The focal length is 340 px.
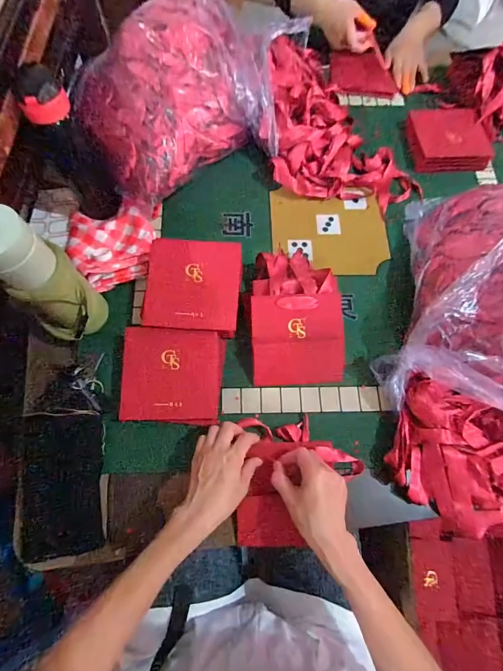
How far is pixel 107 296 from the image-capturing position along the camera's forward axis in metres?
0.565

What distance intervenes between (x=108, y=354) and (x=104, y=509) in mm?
228

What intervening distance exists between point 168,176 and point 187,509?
489 millimetres

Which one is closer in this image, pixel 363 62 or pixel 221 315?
pixel 221 315

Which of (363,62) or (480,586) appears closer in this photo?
(480,586)

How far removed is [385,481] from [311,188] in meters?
0.523

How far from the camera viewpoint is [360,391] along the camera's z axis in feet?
1.730

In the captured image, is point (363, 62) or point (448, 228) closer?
point (448, 228)

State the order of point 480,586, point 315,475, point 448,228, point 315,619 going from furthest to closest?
point 480,586
point 448,228
point 315,619
point 315,475

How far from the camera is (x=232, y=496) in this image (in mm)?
400

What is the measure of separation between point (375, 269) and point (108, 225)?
1.558 feet

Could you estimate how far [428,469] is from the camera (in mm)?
467

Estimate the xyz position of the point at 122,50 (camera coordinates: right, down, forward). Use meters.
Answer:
(-0.202, -0.439, 0.552)

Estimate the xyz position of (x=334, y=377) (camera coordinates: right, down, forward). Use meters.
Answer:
(0.128, 0.069, 0.529)

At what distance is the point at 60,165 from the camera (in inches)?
23.55

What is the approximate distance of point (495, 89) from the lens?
701mm

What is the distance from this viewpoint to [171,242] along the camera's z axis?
51.6 centimetres

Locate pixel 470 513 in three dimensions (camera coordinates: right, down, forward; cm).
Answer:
(29.4, 24.2, 44.6)

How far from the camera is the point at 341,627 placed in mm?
452

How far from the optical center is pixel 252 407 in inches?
20.43

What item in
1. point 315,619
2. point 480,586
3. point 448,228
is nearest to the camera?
point 315,619

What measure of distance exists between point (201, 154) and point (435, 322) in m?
0.478

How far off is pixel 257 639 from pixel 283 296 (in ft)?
1.519
